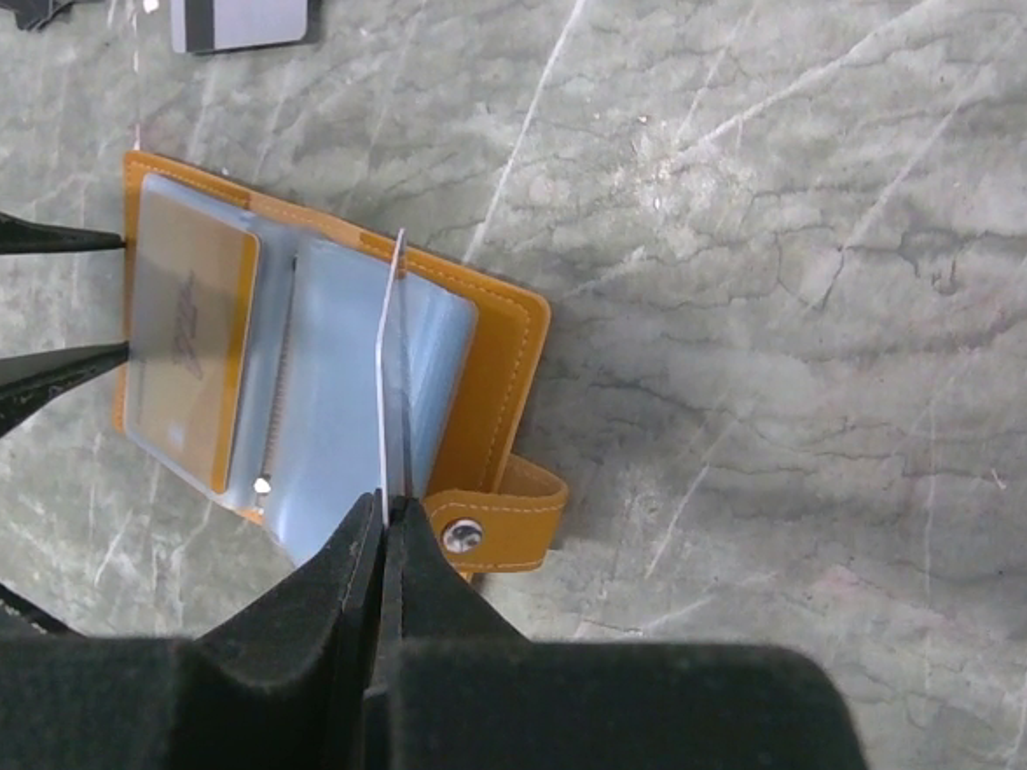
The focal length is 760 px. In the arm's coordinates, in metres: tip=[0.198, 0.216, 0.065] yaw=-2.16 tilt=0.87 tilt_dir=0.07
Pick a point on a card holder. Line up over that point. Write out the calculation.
Card holder: at (495, 498)
Going straight down, the gripper lands at: (509, 457)
Gap right in the image ≈ 0.006 m
Gap up in the image ≈ -0.004 m
Image right, in the arm's axes = (cos(yaw), sin(yaw)) = (cos(-2.16), sin(-2.16)) = (-0.556, -0.831)
Image up, in the arm's axes = (-sin(yaw), cos(yaw)) = (0.831, -0.556)
Move = gap right × image right + gap up × image up = 0.006 × (-0.556, -0.831) + (-0.004) × (0.831, -0.556) = (-0.007, -0.003) m
Target = tip + move = (0.198, 0.216) + (-0.007, -0.003) = (0.191, 0.213) m
Distance to move = √((-0.007)² + (-0.003)²) = 0.008 m
Lined up before the move (within 0.02 m)? 0.008 < 0.02, so yes
